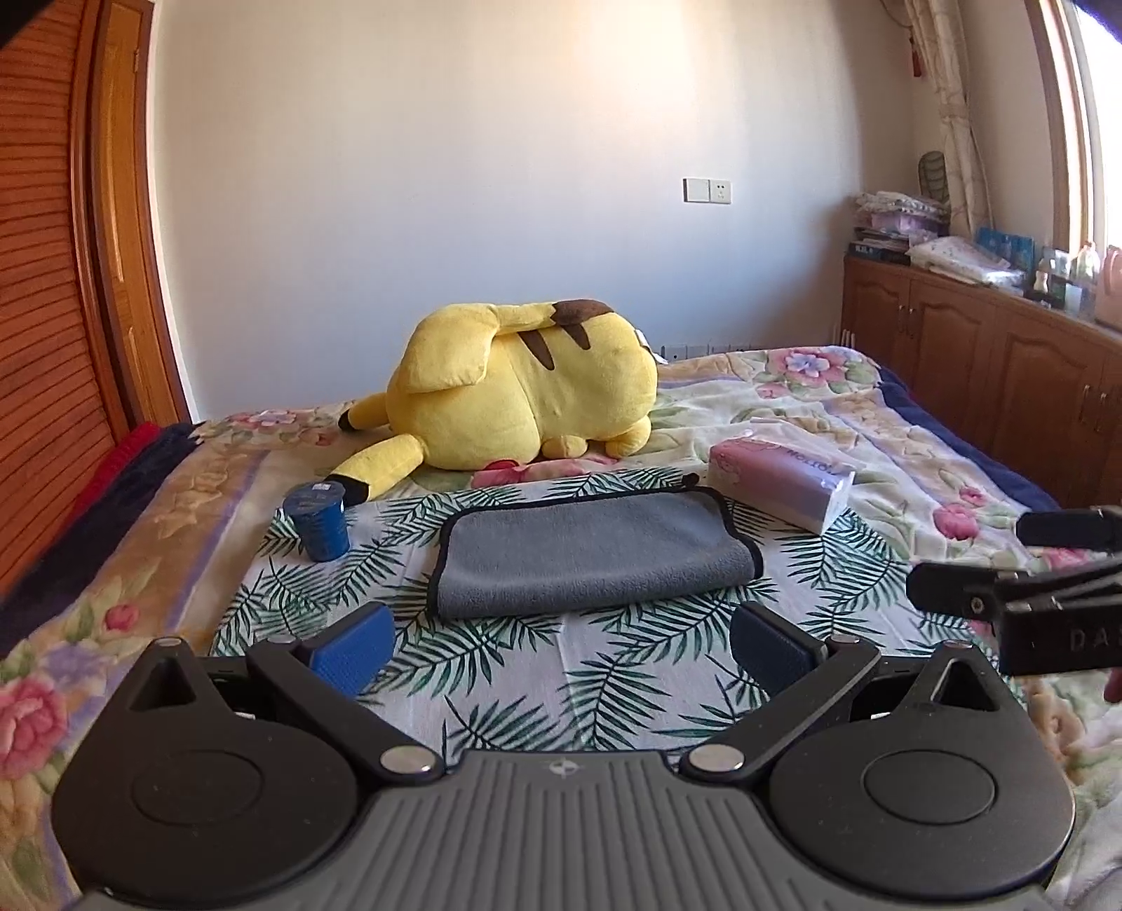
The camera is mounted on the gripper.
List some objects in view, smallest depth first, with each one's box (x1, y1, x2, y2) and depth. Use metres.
blue plastic cup: [282, 481, 349, 562]; 0.460 m
gray towel: [428, 488, 763, 619]; 0.471 m
pink tissue pack: [708, 435, 856, 534]; 0.487 m
yellow plush toy: [330, 300, 656, 506]; 0.642 m
white plastic bag: [908, 236, 1025, 287]; 1.137 m
white wall socket: [684, 177, 710, 203]; 1.465 m
white wall socket: [709, 179, 732, 204]; 1.473 m

